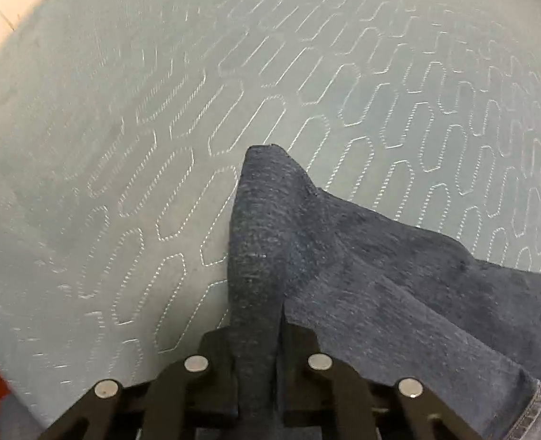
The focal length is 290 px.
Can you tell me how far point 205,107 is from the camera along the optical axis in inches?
7.75

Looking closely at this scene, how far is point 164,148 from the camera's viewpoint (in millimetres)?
189

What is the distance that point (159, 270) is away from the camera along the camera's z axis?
167 millimetres

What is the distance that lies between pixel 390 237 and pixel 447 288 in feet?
0.169

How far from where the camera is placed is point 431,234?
6.74 inches

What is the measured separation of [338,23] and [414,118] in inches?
4.54

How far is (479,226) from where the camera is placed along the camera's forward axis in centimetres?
17.9

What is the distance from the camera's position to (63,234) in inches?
6.81

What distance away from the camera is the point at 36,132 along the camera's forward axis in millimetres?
199

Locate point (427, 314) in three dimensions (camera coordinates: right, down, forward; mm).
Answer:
(89, 52, 142)

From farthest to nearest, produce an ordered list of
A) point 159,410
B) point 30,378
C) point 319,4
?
point 319,4
point 30,378
point 159,410

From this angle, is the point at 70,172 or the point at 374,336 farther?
the point at 70,172

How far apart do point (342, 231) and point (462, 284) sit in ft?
0.298

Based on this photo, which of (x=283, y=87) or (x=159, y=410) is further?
(x=283, y=87)

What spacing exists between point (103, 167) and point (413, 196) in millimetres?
219

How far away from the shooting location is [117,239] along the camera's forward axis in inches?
6.78

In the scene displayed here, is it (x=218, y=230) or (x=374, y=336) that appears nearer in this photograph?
(x=374, y=336)

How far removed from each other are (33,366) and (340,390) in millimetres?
233

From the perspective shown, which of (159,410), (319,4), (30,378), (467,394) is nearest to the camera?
(159,410)

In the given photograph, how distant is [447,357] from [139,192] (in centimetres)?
21.6

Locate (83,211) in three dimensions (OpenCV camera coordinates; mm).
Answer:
(-131, -7, 176)

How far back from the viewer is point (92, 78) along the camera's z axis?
21.0 centimetres

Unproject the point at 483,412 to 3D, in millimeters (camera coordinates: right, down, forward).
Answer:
(134, 116, 115)
